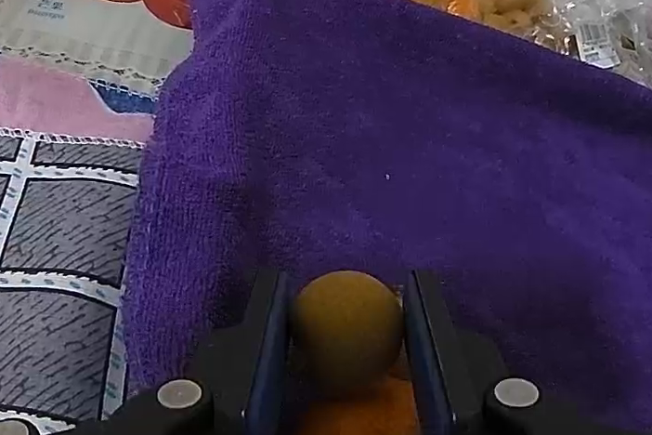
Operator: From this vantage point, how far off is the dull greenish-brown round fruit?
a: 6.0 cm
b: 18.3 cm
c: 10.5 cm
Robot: c
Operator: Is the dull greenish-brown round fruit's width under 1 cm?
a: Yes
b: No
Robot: b
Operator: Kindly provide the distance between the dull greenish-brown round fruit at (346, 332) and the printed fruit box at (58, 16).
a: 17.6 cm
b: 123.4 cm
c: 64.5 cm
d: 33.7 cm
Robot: a
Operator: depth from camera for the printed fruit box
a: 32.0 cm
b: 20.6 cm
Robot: b
